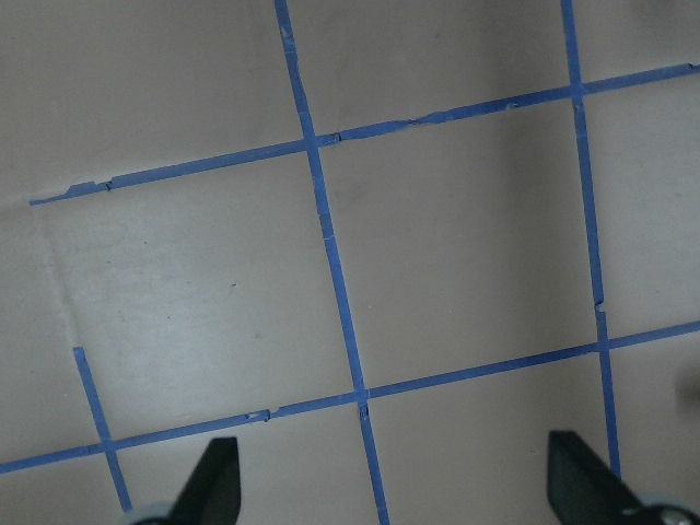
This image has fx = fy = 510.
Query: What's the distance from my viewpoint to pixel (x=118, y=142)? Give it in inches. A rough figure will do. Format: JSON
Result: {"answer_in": 17}
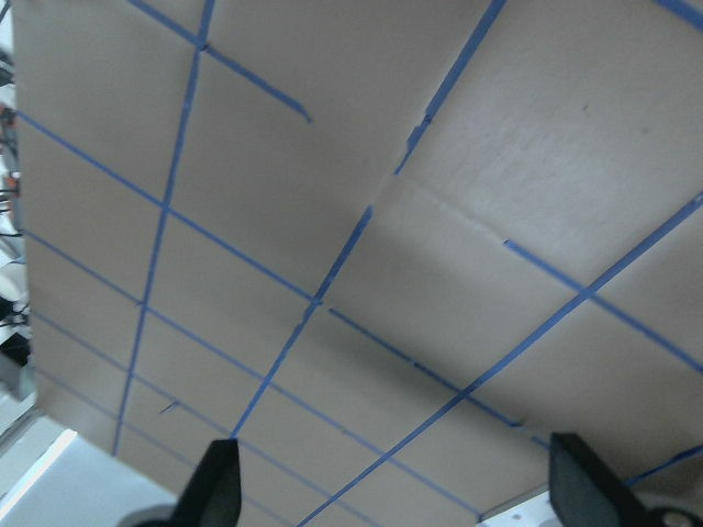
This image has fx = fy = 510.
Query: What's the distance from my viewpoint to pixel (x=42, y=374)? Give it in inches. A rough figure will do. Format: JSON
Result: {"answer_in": 46}
